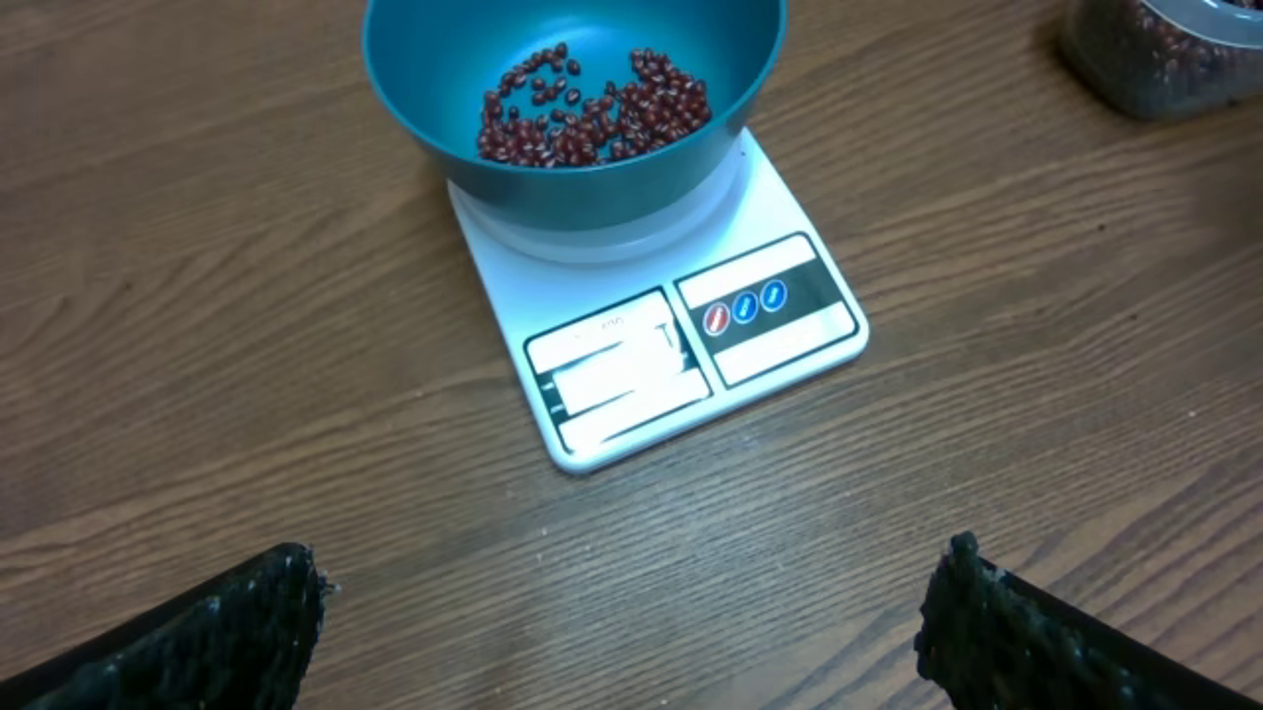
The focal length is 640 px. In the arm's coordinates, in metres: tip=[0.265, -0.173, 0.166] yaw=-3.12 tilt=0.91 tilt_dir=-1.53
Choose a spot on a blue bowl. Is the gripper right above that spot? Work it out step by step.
Blue bowl: pixel (445, 48)
Spot straight below the gripper: (642, 636)
Gap right in the picture ~ -0.089 m
Gap up in the picture ~ 0.243 m
Picture right, in the arm's axes = (cos(yaw), sin(yaw)) = (cos(-3.12), sin(-3.12)) = (-1.000, -0.022)
Picture up, in the arm's axes = (-sin(yaw), cos(yaw)) = (0.022, -1.000)
Move = gap right * picture right + gap up * picture up = -0.089 * (-1.000, -0.022) + 0.243 * (0.022, -1.000) = (0.094, -0.241) m
New position = tip + move = (0.265, -0.173) + (0.094, -0.241) = (0.359, -0.414) m
Length of the move = sqrt(0.094**2 + (-0.241)**2) = 0.259 m
Lined up (within 0.02 m)? 0.259 >= 0.02, so no
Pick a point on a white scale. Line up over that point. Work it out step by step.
White scale: pixel (673, 312)
Spot straight below the gripper: (642, 636)
Gap right in the picture ~ 0.015 m
Gap up in the picture ~ 0.133 m
Picture right, in the arm's axes = (cos(yaw), sin(yaw)) = (cos(-3.12), sin(-3.12)) = (-1.000, -0.022)
Picture up, in the arm's axes = (-sin(yaw), cos(yaw)) = (0.022, -1.000)
Move = gap right * picture right + gap up * picture up = 0.015 * (-1.000, -0.022) + 0.133 * (0.022, -1.000) = (-0.012, -0.133) m
New position = tip + move = (0.265, -0.173) + (-0.012, -0.133) = (0.253, -0.306) m
Length of the move = sqrt((-0.012)**2 + (-0.133)**2) = 0.134 m
Lined up before the move (within 0.02 m)? 0.134 >= 0.02, so no
